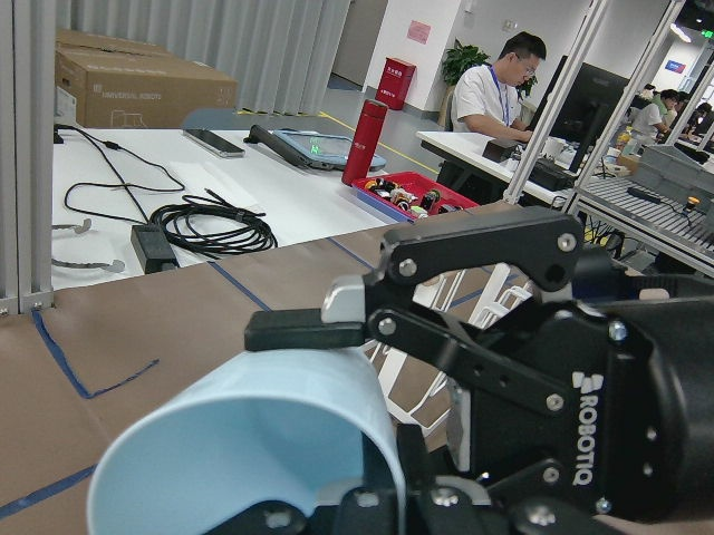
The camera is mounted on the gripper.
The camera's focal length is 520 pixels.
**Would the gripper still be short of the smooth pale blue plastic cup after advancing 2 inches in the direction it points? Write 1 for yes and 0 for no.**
0

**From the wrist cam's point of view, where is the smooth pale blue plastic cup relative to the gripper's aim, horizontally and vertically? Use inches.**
Translate 1.7 inches to the left and 0.0 inches up.

